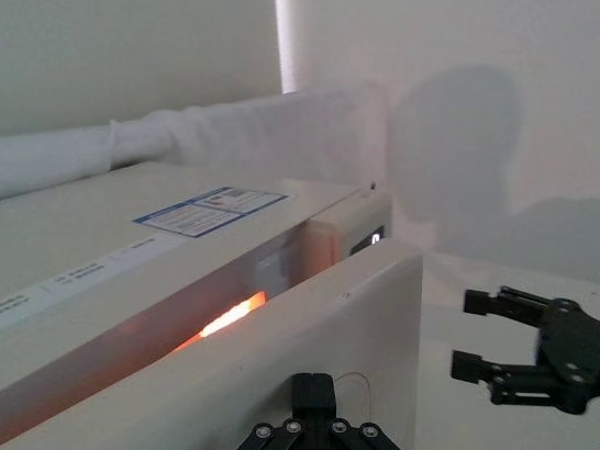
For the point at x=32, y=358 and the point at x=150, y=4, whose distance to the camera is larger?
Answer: point at x=150, y=4
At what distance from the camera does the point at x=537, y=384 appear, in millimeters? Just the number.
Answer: 258
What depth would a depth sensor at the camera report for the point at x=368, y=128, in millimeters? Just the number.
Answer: 917
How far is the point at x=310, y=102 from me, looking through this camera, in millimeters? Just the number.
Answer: 743
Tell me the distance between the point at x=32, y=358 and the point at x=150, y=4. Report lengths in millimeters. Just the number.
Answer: 605
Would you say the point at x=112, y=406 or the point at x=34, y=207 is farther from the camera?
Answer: point at x=34, y=207
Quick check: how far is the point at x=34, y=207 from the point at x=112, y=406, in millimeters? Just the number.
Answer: 256
